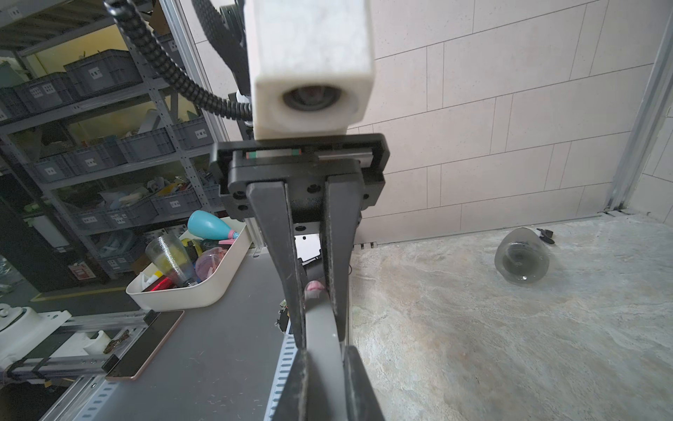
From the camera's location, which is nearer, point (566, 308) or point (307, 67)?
point (307, 67)

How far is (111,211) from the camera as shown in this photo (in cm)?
208.5

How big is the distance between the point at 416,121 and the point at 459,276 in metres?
0.37

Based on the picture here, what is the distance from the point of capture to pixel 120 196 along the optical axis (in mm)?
2236

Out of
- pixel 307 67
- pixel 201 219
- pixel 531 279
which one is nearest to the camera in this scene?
pixel 307 67

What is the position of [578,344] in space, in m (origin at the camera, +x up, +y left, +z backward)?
(-0.175, -0.395, -0.367)

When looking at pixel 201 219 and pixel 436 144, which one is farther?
pixel 201 219

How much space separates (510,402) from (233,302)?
56.9 centimetres

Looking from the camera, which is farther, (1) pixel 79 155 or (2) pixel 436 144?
(1) pixel 79 155

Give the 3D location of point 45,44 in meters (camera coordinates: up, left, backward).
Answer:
(1.439, 2.401, -2.022)

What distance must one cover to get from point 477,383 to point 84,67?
8.196 ft

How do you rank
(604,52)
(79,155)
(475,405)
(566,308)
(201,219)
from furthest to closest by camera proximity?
(79,155), (201,219), (604,52), (566,308), (475,405)

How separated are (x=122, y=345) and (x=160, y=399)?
21.5 cm

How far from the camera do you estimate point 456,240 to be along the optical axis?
63.4 centimetres

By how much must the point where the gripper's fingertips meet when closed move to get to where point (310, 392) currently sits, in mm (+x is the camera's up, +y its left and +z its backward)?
(3, 5, 23)

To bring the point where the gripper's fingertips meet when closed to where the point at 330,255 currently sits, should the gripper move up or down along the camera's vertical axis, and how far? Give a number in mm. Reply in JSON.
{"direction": "up", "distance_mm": 34}

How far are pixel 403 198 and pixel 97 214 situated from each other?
2.75m

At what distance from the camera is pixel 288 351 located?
459 mm

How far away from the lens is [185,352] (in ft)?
1.66

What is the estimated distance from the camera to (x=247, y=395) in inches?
15.92

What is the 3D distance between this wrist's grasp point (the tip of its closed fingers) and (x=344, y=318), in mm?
18

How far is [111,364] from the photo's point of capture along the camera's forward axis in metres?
0.50

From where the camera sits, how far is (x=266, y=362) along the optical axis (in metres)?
0.45

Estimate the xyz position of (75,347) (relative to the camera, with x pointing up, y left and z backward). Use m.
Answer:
(-0.293, 0.641, -0.600)

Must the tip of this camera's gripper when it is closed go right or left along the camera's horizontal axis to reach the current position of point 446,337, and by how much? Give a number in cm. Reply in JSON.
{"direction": "right", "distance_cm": 21.4}

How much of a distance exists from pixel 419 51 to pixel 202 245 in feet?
2.62

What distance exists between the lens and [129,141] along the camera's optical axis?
6.005ft
